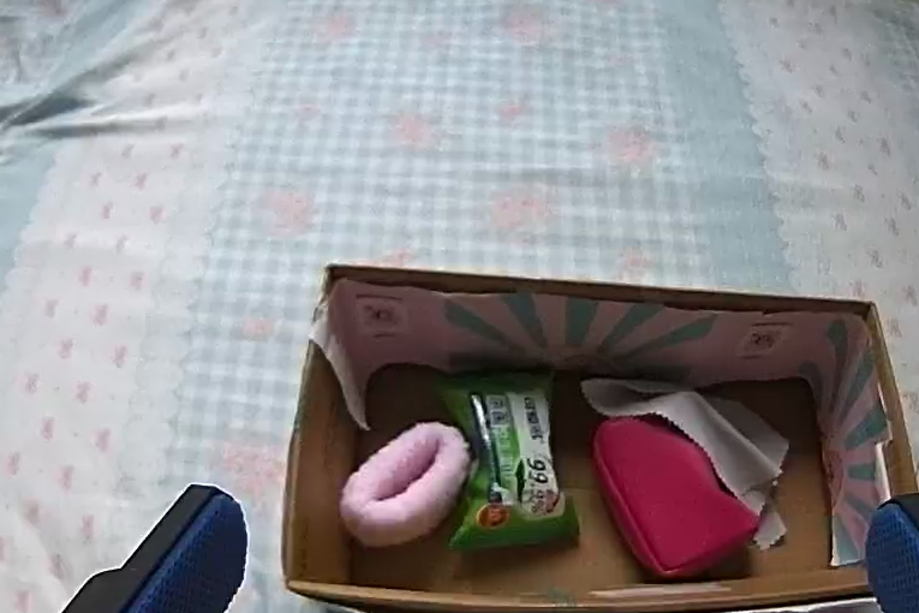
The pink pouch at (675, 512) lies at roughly 0.392 m from the camera.
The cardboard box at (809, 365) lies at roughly 0.465 m from the camera.
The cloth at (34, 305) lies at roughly 0.455 m from the camera.
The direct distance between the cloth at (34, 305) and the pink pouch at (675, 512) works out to 0.476 m.
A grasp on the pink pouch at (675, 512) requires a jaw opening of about 0.064 m.
